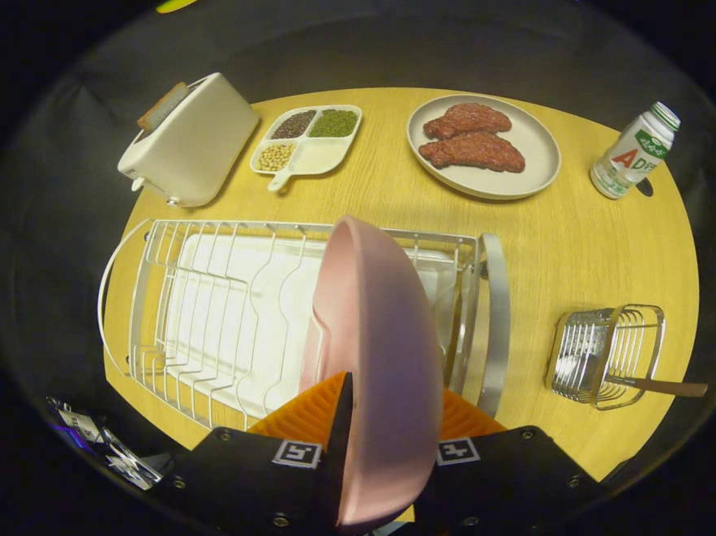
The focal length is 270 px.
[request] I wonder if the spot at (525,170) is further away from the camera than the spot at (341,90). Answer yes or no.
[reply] No
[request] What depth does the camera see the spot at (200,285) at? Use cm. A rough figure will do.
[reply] 32 cm
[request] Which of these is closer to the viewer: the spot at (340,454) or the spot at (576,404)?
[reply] The spot at (340,454)
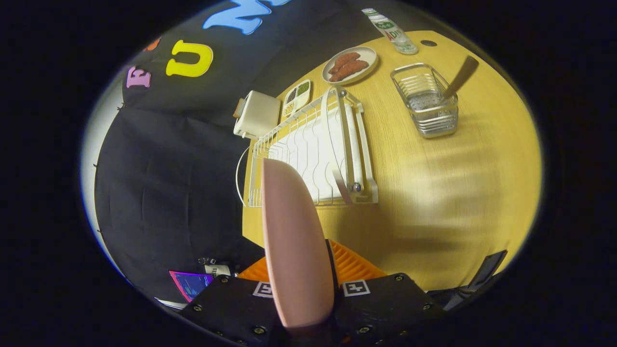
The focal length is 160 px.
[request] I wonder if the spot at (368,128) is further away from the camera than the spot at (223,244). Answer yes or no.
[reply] No
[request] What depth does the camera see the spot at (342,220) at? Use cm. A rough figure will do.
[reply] 32 cm
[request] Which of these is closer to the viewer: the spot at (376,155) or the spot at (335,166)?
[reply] The spot at (335,166)
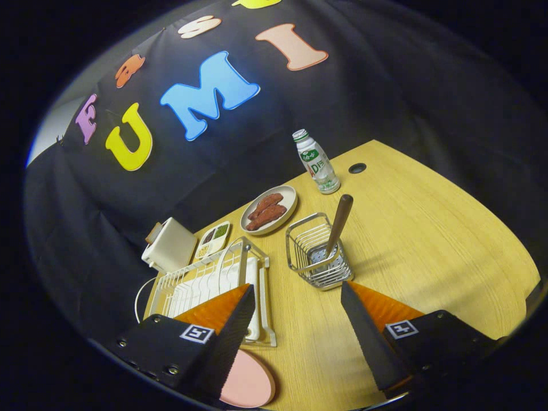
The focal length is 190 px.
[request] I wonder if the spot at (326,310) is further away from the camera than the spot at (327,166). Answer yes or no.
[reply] No
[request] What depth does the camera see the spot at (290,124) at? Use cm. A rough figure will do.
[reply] 59 cm
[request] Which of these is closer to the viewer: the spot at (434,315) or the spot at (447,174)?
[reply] The spot at (434,315)
